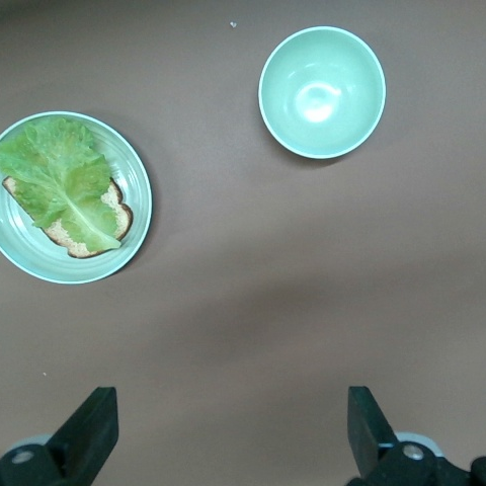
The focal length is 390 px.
(1) For a straight-on approach to the green plate seen at [22, 242], what lateral and vertical repositioning does the gripper need first?
Solution: Left: 27.3 centimeters, then up: 4.1 centimeters.
(2) Left or right: which way must the jaws travel to line up with the green bowl seen at [321, 93]?
Solution: Right.
(3) how far till the fingertips are even with the green bowl seen at [321, 93]
Solution: 30.8 centimeters.
